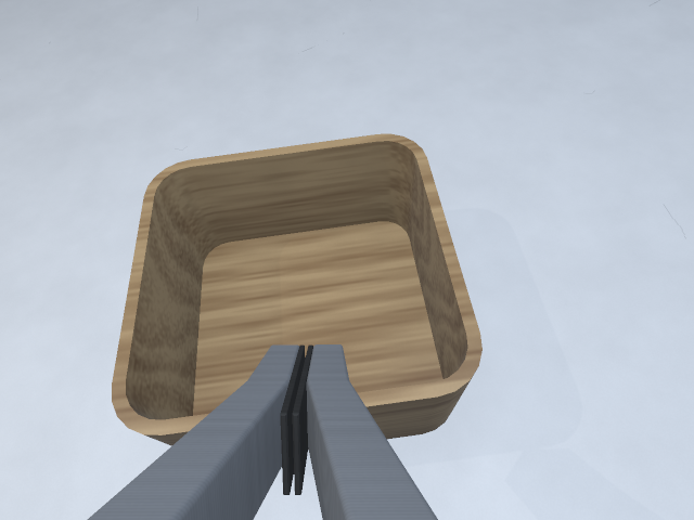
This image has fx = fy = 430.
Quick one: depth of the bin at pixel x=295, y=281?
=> It's 28.5 centimetres away.
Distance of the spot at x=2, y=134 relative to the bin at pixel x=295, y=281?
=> It comes to 32.0 centimetres.
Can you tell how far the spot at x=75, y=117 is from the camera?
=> Around 39.5 centimetres.
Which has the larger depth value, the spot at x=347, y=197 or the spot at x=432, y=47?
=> The spot at x=432, y=47 is farther.
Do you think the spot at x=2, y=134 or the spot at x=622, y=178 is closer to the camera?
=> The spot at x=622, y=178 is the nearer one.
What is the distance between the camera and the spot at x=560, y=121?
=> I'd say 35.0 centimetres.
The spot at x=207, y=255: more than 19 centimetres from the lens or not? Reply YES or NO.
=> YES
